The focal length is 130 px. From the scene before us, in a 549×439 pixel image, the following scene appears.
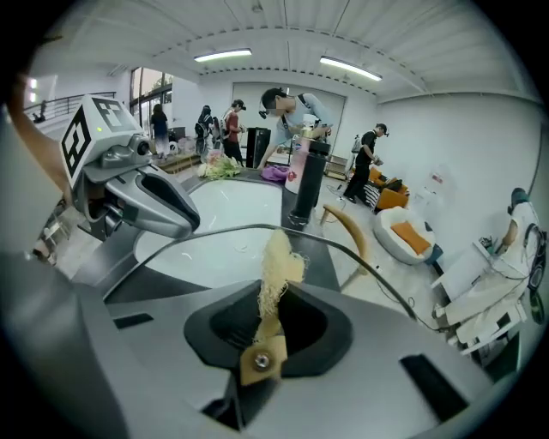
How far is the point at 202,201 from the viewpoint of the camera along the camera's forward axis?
36.5 centimetres

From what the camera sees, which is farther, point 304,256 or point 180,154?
point 180,154

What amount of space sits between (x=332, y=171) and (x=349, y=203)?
81.47 inches

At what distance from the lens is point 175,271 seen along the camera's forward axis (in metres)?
0.17

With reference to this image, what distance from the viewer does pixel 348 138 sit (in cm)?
345.4

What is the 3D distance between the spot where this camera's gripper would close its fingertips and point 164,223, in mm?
114

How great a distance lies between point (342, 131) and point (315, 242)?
15.421 ft

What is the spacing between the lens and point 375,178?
9.393 feet

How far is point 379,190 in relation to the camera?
2314mm

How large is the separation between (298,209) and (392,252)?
6.005ft

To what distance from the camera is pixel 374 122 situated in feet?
9.49

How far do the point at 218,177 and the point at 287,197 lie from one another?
0.30 meters

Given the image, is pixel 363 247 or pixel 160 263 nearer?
pixel 160 263

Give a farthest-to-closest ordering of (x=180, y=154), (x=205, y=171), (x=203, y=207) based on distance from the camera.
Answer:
(x=180, y=154) > (x=205, y=171) > (x=203, y=207)

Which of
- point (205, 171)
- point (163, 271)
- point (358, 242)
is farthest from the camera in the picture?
point (205, 171)

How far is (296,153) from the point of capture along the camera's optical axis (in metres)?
0.38

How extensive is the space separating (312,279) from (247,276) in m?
0.10

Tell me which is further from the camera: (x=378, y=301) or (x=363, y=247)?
(x=378, y=301)

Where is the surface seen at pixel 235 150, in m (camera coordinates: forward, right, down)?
(2.419, -0.791, -1.374)

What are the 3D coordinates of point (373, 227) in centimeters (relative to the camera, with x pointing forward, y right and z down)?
(169.1, 151.3, 15.3)

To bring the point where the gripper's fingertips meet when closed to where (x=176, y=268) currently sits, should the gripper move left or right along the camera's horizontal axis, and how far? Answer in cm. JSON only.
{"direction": "left", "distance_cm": 14.9}

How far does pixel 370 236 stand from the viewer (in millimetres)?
1611

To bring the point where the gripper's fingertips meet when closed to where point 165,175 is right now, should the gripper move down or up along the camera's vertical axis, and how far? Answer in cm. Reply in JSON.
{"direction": "up", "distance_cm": 11.2}

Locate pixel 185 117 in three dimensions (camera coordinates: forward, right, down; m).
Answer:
(3.281, -3.045, -3.439)

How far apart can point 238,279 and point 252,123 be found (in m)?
4.95

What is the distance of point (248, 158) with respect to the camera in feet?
9.56

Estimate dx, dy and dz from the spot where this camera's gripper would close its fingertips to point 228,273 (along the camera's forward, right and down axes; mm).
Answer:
(74, -62, 32)
